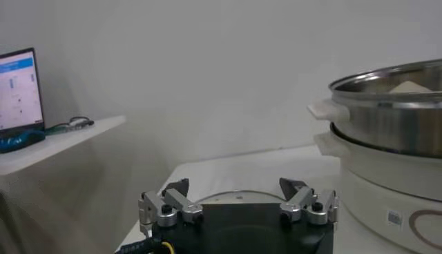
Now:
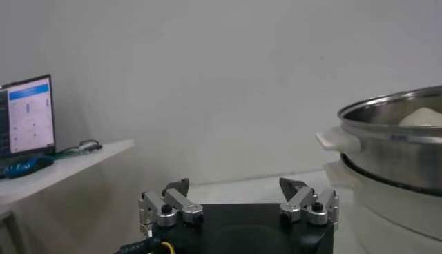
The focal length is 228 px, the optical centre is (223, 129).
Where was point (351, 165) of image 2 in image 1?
[339, 133]
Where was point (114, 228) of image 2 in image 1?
[108, 204]
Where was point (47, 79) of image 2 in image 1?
[30, 53]
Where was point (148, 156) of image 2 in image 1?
[140, 133]
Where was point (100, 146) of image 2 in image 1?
[92, 122]
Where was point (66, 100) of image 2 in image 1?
[52, 76]
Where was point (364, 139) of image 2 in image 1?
[352, 108]
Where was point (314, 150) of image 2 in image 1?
[303, 126]
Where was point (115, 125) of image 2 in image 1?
[105, 102]
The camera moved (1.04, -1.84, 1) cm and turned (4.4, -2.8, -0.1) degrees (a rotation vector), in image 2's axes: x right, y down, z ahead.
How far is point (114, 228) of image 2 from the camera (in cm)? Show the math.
In image 1: (108, 204)
Lens distortion: small
Corrected for the turn = (108, 204) rotated by (-4.4, 2.8, 0.1) degrees = (118, 222)
Shift in y = 222 − 228 = -6 px, too small to triangulate
Depth by eye ≈ 85.2 cm
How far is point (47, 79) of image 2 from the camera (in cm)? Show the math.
In image 1: (30, 53)
Lens distortion: small
Corrected for the turn = (30, 53) rotated by (-4.4, 2.8, 0.1) degrees = (52, 74)
Shift in x = 52 − 47 = 5 px, too small to triangulate
Depth by eye ≈ 70.8 cm
